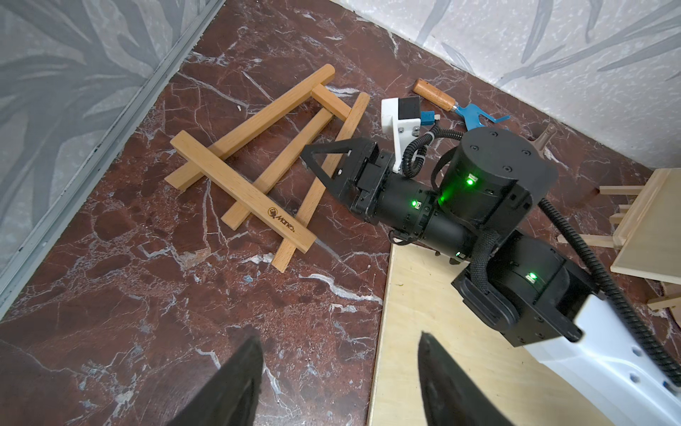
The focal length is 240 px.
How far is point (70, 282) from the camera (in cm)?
24.6
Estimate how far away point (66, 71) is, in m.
0.27
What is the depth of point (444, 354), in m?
0.08
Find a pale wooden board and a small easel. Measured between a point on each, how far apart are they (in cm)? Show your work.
Pale wooden board: pixel (535, 398), depth ≈ 33.1 cm
Small easel: pixel (204, 158), depth ≈ 26.9 cm
Gap in the image plane ≈ 52.0 cm
Depth gap = 33.1 - 26.9 = 6.2 cm
Total distance = √(gap in the image plane² + depth gap²) = √(52.0² + 6.2²) = 52.4 cm
